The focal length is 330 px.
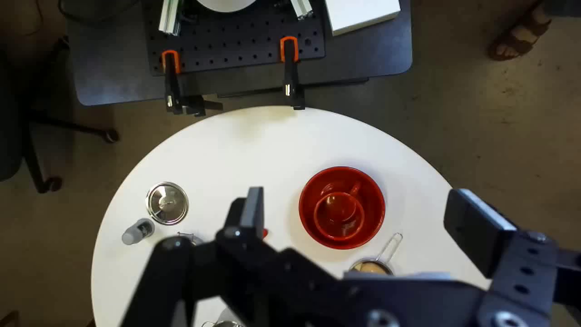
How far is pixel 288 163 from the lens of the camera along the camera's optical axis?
690mm

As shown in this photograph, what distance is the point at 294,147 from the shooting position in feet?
2.243

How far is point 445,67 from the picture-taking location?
4.374ft

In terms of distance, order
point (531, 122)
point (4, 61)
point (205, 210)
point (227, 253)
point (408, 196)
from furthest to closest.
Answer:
point (531, 122), point (4, 61), point (205, 210), point (408, 196), point (227, 253)

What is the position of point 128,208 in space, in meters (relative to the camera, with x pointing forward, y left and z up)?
(0.767, 0.377, -0.100)

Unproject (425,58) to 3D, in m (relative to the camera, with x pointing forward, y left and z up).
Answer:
(1.340, -0.535, 0.428)

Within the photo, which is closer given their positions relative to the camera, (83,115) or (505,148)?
(505,148)

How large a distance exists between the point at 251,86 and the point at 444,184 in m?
0.413

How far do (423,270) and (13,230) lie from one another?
6.754ft

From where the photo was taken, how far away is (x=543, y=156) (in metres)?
1.325

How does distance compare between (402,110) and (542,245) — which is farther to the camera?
(402,110)

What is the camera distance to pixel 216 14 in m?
0.570

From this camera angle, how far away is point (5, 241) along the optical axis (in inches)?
70.09

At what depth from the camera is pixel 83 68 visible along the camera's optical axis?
626 mm

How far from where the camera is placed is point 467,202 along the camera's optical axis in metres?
0.143

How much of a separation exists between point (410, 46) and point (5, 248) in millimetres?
2223

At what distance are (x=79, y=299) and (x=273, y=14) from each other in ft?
6.188
